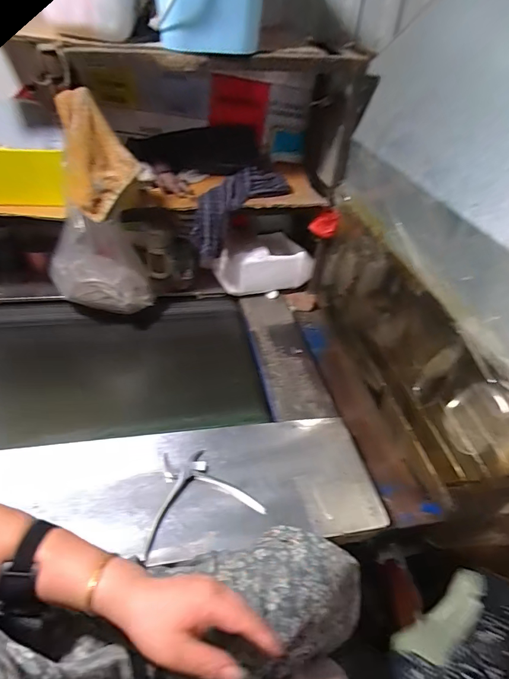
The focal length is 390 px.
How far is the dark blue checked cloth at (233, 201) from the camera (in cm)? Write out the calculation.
Edge pixels: (196, 251), (280, 173)
Physical size ≈ 27.9 cm
Size in pixels = sqrt((280 - 196)^2 + (251 - 173)^2) = 115 px
Depth = focal length * physical size / size in pixels = 390 * 27.9 / 115 = 94.6 cm
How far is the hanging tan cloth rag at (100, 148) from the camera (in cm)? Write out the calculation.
Edge pixels: (83, 86), (100, 222)
Physical size ≈ 25.3 cm
Size in pixels = sqrt((100 - 83)^2 + (222 - 86)^2) = 137 px
Depth = focal length * physical size / size in pixels = 390 * 25.3 / 137 = 72.0 cm
